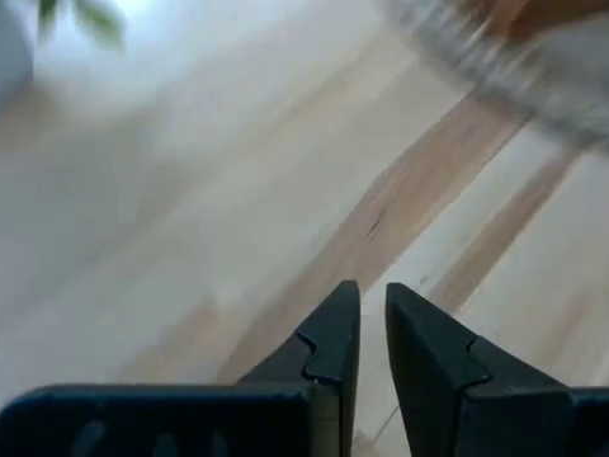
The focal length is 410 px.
**The point at column 327, row 27 — depth in centimeters?**
26.6 centimeters.

**The point at column 165, row 361 — depth in centimeters?**
19.0 centimeters.

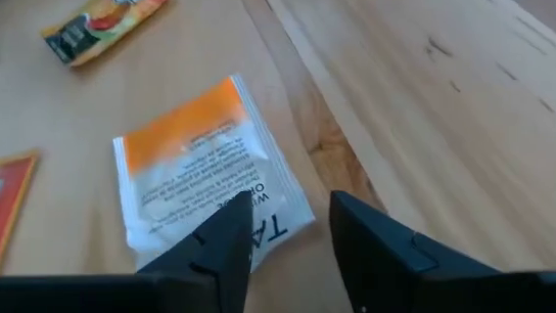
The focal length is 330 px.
**The point at column 519, row 12 — depth in centimeters?**
11.9 centimeters.

**The point at column 526, row 119 — depth in centimeters?**
10.1 centimeters.

